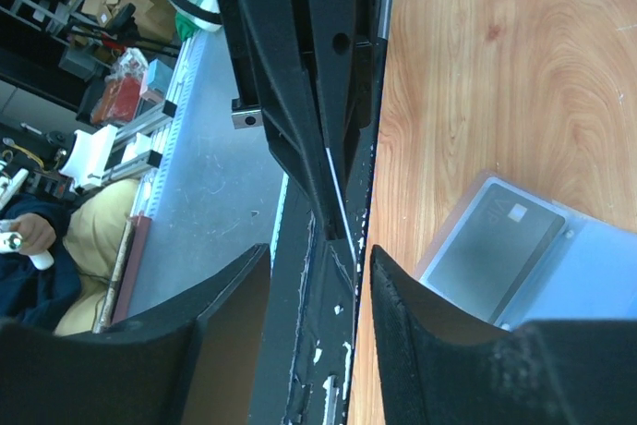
Is 30 centimeters more than the distance from the fingertips to the dark card at x=494, y=249? Return a boolean. If something is missing from the image, reply 'none'. true
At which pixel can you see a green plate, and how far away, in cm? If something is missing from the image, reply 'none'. none
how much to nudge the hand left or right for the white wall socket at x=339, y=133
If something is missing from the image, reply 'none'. none
